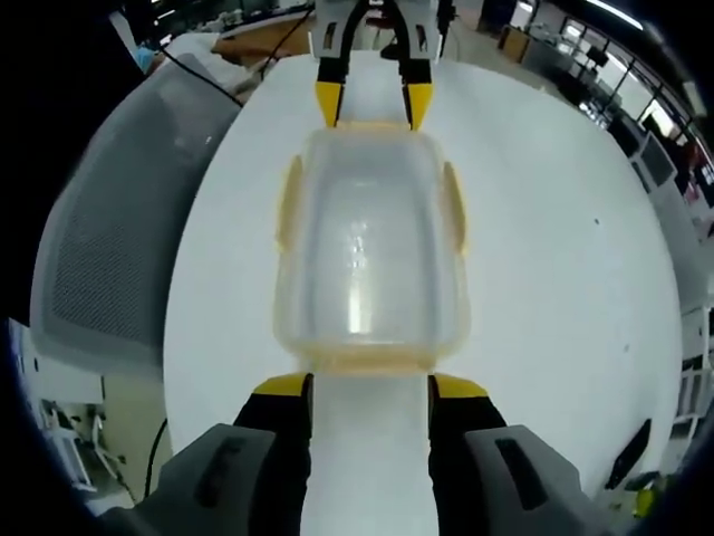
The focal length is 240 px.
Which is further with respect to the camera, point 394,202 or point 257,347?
point 394,202

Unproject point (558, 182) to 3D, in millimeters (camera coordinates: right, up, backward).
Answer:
(291, 136, -253)

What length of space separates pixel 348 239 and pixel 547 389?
0.821ft

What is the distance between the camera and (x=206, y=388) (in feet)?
0.533

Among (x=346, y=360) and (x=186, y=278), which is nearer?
(x=346, y=360)

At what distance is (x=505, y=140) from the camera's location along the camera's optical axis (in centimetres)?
27.3

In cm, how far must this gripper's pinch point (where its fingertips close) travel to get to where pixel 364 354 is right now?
5.2

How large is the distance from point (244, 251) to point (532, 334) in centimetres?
29.1

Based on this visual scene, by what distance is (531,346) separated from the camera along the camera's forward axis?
0.179m

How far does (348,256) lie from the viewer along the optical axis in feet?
0.675

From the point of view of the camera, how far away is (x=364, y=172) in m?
0.237

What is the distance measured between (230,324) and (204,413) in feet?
0.317

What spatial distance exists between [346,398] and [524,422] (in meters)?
0.174

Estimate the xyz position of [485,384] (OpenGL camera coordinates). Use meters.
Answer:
(0.103, -0.098, -0.170)

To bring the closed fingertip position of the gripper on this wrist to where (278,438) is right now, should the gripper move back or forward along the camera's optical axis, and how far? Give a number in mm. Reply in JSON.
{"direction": "back", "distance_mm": 75}

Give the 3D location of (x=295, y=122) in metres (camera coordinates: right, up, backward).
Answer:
(-0.100, 0.208, -0.270)

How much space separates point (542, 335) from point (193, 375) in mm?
343

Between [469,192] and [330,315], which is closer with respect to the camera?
[330,315]

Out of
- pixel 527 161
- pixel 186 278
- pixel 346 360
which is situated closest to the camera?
pixel 346 360

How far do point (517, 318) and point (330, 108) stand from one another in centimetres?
24.7

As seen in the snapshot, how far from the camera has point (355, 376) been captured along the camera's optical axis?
0.173m

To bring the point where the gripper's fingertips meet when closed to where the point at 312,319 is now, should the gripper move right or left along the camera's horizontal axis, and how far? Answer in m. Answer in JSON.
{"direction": "left", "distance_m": 0.056}

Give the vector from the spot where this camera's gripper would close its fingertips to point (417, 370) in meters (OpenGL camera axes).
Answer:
(0.029, -0.022, -0.046)

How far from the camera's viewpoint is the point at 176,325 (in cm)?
18.0

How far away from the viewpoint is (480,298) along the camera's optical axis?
19.5cm

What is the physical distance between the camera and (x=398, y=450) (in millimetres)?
152

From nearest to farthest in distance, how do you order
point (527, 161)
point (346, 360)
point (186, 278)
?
point (346, 360) < point (186, 278) < point (527, 161)
